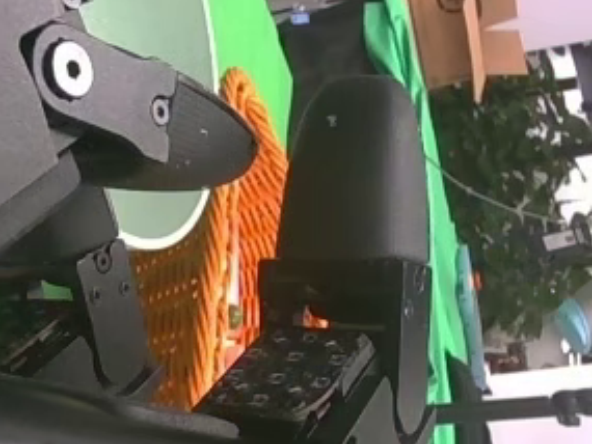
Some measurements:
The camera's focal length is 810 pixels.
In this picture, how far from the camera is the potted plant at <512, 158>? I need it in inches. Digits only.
178.4
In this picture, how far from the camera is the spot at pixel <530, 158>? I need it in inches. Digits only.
178.5
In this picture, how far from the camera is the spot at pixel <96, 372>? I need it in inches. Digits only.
6.7
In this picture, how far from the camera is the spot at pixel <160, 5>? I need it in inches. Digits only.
13.1
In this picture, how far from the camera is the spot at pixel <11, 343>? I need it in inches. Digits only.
6.4
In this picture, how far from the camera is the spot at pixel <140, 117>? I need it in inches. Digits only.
5.3
